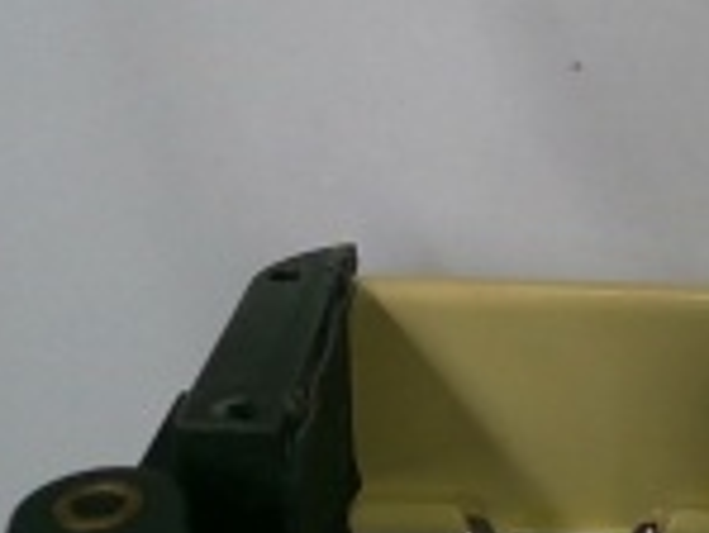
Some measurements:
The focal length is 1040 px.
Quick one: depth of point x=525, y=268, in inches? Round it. approx. 5 in
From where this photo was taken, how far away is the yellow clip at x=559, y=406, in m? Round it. approx. 0.09 m
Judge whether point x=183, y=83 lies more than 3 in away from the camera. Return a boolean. true
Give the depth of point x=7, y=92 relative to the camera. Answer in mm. approx. 144 mm
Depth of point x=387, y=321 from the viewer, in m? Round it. approx. 0.09 m
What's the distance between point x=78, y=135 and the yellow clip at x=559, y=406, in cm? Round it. approx. 8 cm
